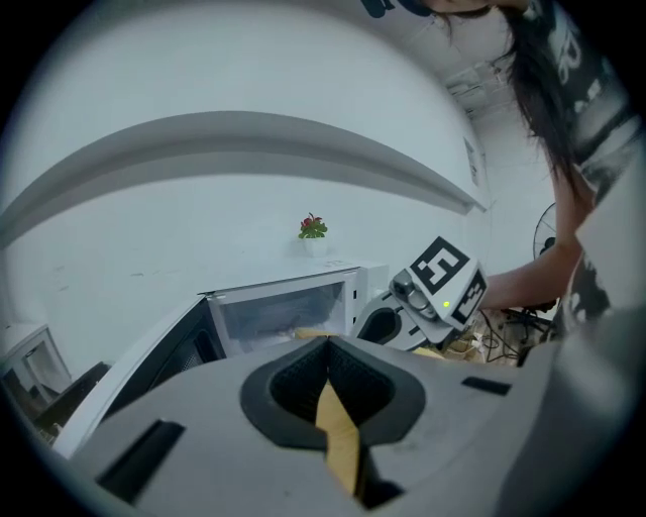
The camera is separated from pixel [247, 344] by 0.363 m.
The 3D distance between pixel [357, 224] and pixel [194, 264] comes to 0.751 m.
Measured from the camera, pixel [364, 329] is 0.191 m away.
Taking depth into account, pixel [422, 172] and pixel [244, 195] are 1.055 m apart.
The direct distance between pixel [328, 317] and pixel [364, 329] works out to 0.307 m.
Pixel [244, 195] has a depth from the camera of 0.529 m.
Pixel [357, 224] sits 0.763 m from the camera.
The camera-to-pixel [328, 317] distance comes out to 0.479 m.
